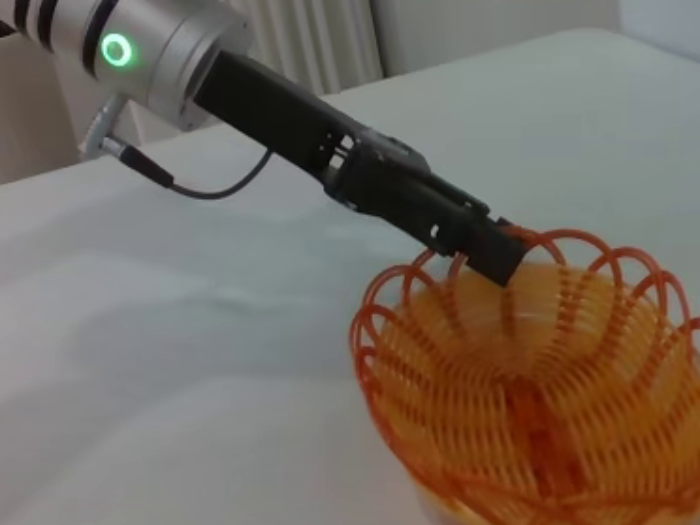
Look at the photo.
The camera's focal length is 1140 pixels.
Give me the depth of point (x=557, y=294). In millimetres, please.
468

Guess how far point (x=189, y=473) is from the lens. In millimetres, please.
451

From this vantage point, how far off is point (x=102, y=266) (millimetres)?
640

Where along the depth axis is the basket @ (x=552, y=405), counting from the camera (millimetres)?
438

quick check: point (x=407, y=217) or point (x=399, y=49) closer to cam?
point (x=407, y=217)

